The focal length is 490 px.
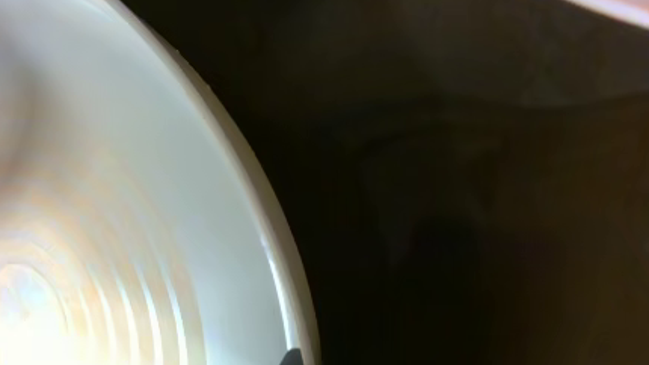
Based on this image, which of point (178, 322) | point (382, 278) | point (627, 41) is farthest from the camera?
point (178, 322)

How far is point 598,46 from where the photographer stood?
75mm

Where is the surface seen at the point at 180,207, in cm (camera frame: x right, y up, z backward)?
(-3.3, -0.6, -11.1)

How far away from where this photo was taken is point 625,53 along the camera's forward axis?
0.074 meters

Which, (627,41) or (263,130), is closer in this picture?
(627,41)

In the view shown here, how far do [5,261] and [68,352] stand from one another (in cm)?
3.3

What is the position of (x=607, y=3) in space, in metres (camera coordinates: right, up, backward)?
(0.040, 0.025, -0.070)

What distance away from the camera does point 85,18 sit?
114 millimetres

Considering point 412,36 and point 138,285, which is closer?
point 412,36

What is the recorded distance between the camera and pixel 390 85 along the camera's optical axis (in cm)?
8.9

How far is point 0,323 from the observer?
0.470 ft

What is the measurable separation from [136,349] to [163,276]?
0.076ft

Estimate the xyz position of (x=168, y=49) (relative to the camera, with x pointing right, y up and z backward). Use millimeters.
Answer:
(-34, 29, -108)

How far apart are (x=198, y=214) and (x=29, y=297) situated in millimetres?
69

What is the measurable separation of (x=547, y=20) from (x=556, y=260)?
3.9 cm

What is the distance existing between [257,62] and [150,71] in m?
0.027

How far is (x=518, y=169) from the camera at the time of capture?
0.082 m

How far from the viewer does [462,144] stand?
85 mm

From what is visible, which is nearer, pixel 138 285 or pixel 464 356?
pixel 464 356

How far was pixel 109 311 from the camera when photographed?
12.6 centimetres

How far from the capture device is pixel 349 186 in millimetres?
95

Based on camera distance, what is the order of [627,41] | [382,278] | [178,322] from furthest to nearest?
1. [178,322]
2. [382,278]
3. [627,41]

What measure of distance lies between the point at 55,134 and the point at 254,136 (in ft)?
0.202
